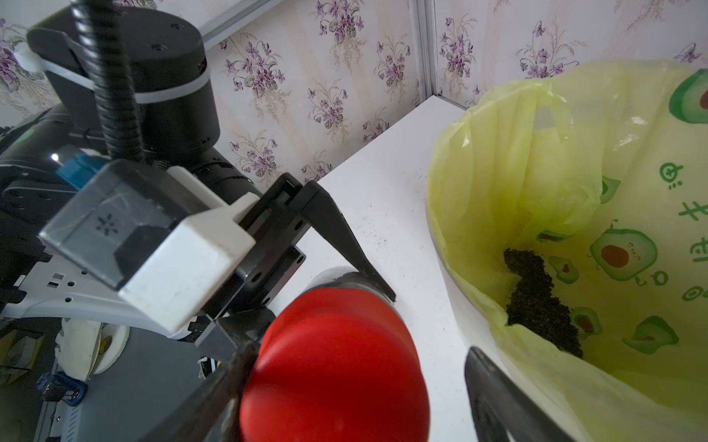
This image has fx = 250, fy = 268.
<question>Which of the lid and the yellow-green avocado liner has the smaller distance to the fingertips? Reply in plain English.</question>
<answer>The lid is the closer one.</answer>
